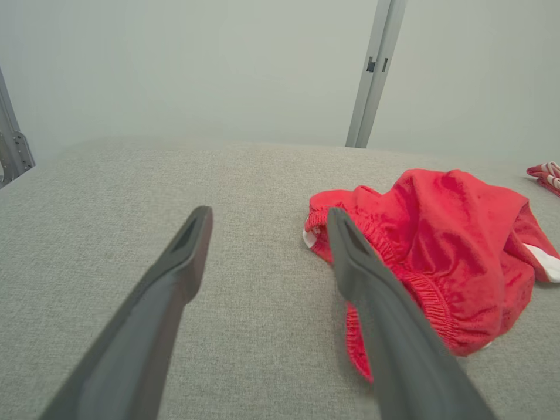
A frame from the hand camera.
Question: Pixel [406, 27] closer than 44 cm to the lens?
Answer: no

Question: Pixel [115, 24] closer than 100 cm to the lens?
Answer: yes

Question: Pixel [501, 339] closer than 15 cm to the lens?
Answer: no

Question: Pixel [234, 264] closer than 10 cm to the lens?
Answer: no

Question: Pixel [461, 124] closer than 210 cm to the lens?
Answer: yes

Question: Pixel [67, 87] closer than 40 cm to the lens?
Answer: no

